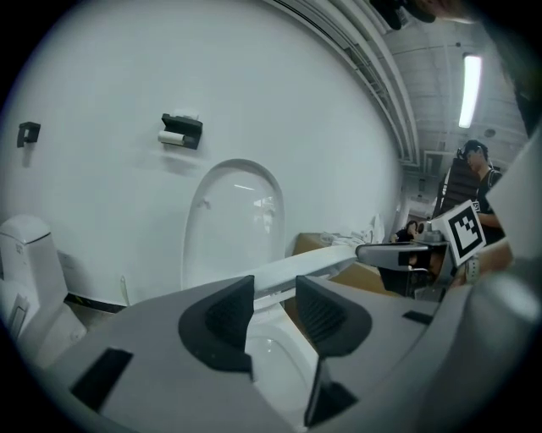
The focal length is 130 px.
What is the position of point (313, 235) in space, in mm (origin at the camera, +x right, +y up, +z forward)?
(300, -142, 918)

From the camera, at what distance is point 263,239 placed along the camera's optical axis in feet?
1.670

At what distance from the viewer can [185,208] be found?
524 mm

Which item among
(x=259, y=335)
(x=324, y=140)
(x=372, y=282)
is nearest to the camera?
(x=259, y=335)

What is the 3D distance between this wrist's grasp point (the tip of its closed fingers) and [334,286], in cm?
4.9

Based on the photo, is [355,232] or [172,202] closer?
[172,202]

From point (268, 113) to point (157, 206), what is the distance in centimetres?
73.7

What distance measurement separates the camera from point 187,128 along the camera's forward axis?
400mm

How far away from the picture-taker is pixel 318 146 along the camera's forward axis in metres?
0.830

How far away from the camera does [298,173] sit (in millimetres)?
793

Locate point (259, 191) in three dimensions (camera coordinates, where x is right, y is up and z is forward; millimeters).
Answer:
(-53, 97, 489)

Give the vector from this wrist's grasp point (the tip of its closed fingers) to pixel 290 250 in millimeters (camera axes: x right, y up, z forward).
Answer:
(122, -202, 816)

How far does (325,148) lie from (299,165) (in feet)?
1.018

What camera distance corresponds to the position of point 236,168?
1.416 ft

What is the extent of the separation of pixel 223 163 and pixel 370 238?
1.530 metres

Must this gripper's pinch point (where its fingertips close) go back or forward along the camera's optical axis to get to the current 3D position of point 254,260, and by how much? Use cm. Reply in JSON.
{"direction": "forward", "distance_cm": 38.2}

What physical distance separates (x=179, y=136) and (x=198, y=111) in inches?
7.72

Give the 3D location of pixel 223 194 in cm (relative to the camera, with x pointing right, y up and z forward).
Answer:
(-16.7, 7.6, 41.5)

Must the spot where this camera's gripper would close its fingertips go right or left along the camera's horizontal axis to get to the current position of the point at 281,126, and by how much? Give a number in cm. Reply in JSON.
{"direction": "right", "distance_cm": 4.0}

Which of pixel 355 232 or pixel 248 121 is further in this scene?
pixel 355 232

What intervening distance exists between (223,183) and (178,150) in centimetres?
30.3

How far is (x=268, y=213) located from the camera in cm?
51.4

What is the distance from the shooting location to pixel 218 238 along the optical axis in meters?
0.412

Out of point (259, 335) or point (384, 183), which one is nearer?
point (259, 335)

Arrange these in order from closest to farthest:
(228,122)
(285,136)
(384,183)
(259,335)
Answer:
(259,335), (228,122), (285,136), (384,183)

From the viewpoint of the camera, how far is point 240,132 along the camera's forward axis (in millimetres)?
560

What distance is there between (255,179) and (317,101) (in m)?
0.852
